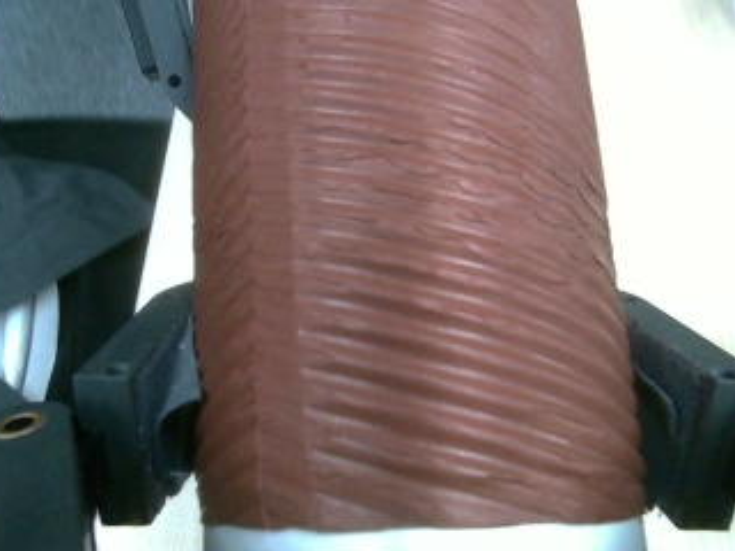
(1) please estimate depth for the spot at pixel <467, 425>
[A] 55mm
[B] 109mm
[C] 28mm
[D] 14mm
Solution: A
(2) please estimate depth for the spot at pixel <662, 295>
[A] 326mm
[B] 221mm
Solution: B
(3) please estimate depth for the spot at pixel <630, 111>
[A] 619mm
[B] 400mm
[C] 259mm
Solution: C
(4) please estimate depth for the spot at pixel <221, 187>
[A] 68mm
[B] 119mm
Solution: A
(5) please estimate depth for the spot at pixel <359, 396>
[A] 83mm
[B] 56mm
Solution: B
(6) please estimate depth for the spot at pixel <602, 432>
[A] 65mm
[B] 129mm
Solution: A
